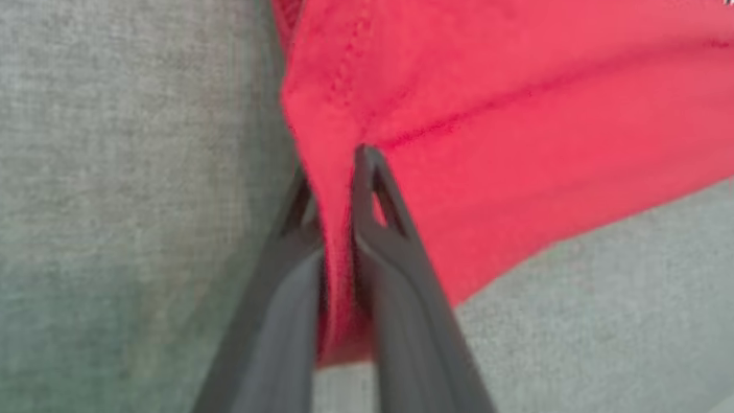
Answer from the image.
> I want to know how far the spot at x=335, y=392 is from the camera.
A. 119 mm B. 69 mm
A. 119 mm
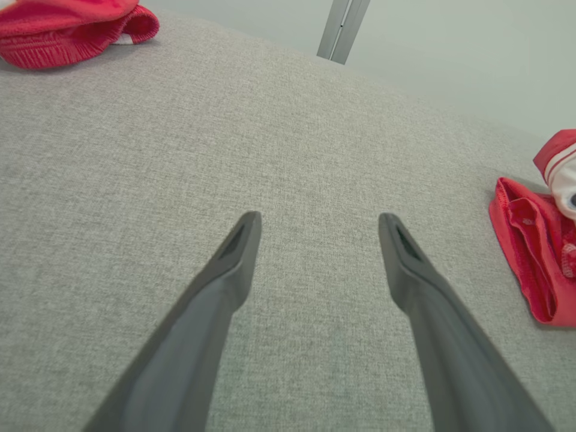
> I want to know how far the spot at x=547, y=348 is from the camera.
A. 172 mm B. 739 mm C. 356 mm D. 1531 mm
A. 172 mm
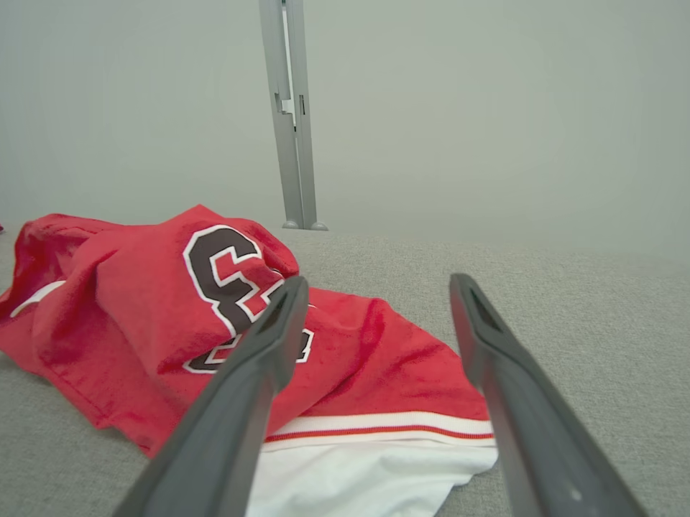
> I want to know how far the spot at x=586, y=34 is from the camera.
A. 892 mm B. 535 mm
B. 535 mm
